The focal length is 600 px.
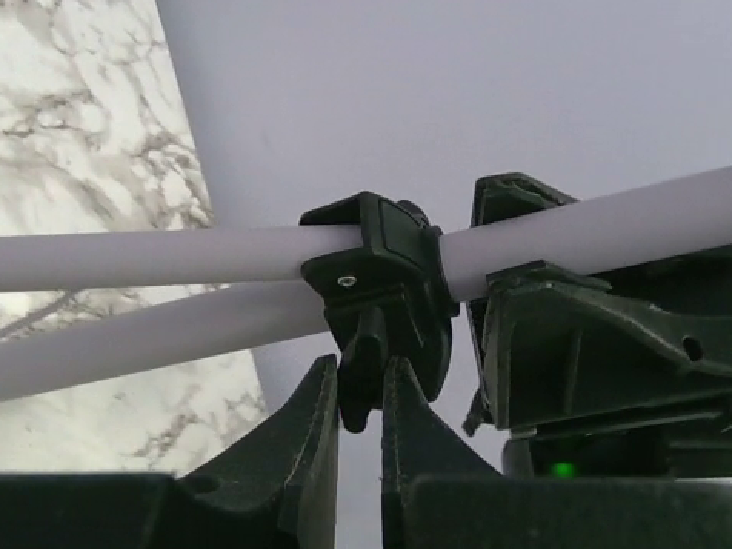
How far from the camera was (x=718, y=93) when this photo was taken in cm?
61.4

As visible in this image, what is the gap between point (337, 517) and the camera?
780mm

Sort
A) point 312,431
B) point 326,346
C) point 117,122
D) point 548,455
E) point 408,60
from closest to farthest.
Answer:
point 312,431
point 548,455
point 117,122
point 408,60
point 326,346

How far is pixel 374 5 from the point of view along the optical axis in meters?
0.695

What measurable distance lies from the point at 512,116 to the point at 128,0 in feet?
1.416

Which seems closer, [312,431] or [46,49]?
[312,431]

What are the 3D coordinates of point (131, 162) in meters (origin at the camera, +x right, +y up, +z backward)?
(-0.224, 0.107, -0.588)

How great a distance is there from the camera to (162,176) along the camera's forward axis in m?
0.638

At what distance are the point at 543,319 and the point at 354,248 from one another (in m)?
0.056

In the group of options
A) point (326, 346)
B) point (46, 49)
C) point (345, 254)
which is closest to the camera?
point (345, 254)

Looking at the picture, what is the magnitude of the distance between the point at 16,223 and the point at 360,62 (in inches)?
16.47

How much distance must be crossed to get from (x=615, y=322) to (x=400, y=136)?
1.870 ft

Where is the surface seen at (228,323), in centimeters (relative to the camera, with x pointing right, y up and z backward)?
(-3.8, -1.4, -16.7)

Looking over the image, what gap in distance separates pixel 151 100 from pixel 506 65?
38.6 centimetres

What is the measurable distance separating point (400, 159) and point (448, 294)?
1.864 feet

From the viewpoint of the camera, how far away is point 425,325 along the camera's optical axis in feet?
0.476

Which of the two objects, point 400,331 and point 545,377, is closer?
point 400,331

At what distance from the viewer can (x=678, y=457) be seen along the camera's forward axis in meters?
0.289

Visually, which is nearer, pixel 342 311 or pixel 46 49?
pixel 342 311

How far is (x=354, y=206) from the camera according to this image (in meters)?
0.138

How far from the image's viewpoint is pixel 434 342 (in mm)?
148

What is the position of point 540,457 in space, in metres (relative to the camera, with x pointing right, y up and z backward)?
(0.091, -0.096, -0.308)

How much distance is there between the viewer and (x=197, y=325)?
0.169 metres
